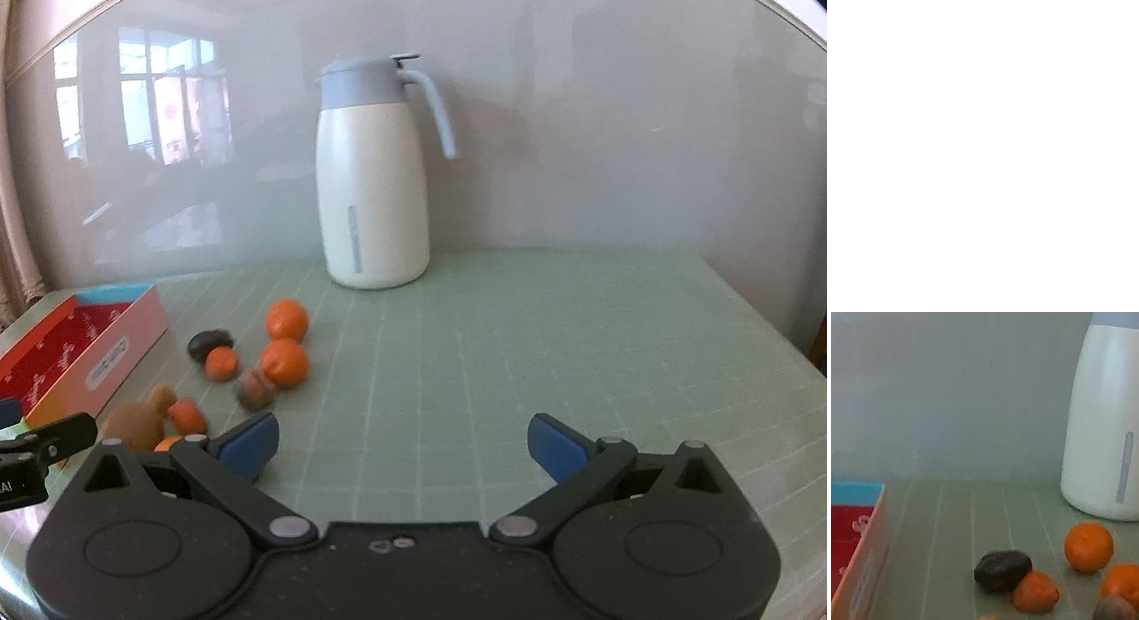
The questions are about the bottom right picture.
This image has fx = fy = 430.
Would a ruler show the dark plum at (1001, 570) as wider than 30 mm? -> Yep
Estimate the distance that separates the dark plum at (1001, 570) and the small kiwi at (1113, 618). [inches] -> roughly 3.6 in
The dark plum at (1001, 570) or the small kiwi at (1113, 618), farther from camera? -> My answer is the dark plum.
